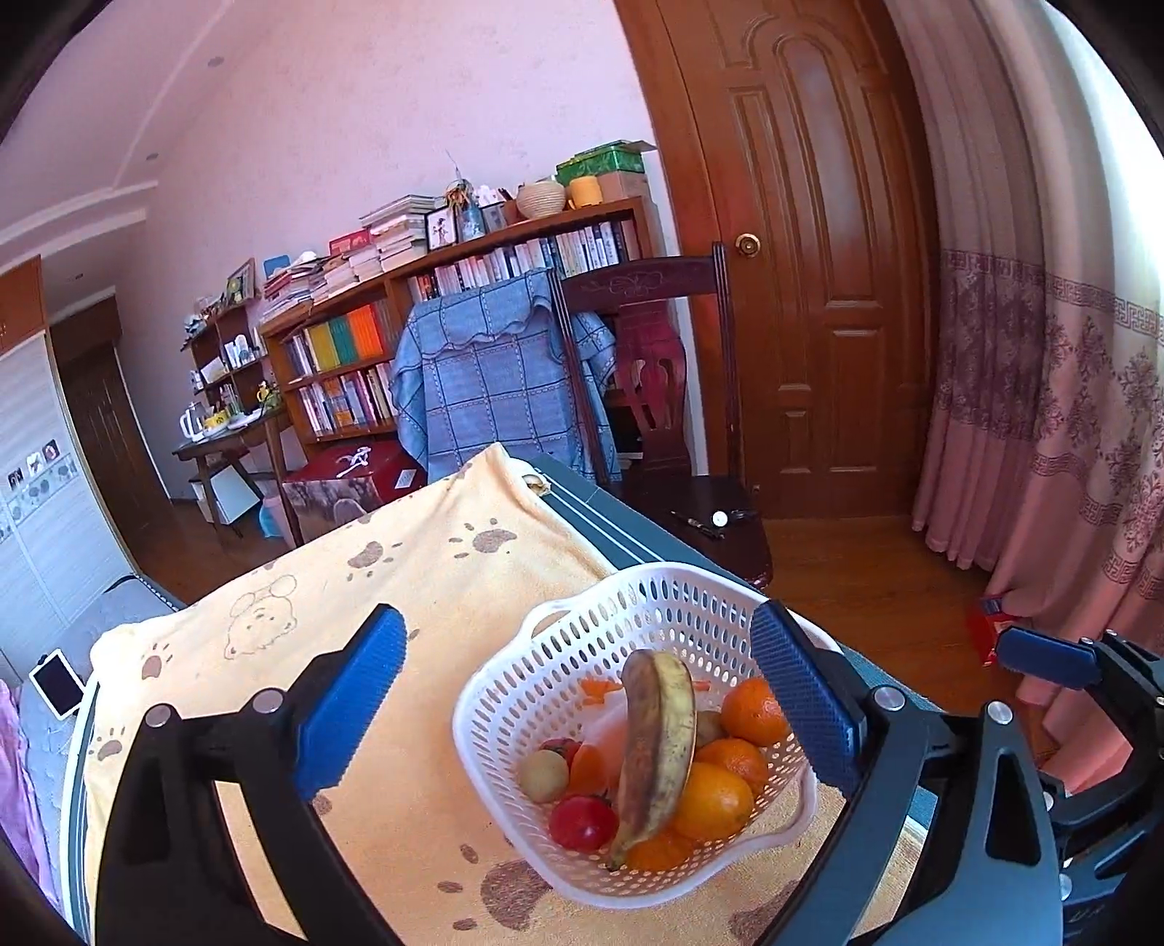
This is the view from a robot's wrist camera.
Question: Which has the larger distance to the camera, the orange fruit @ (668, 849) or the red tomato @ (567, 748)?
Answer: The red tomato.

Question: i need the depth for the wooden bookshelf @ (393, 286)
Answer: Approx. 123.7 centimeters.

